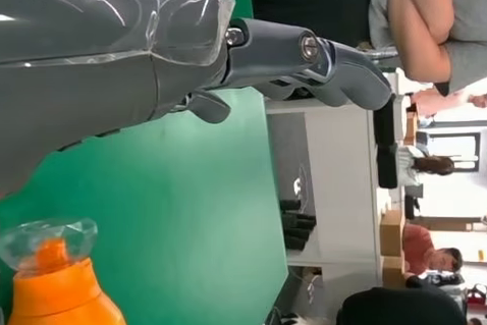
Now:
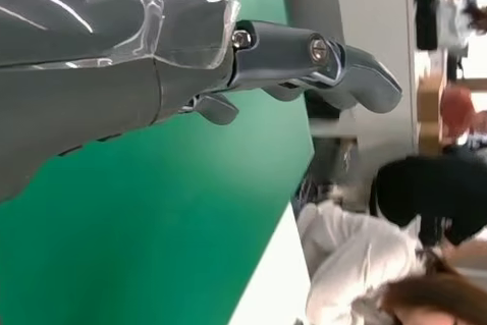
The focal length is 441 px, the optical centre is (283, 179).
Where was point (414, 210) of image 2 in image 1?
out of view
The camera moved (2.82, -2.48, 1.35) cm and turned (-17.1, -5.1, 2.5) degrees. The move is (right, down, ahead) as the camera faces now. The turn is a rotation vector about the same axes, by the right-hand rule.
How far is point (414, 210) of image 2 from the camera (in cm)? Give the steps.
In image 1: out of view, so can't triangulate
Depth ≈ 201.7 cm
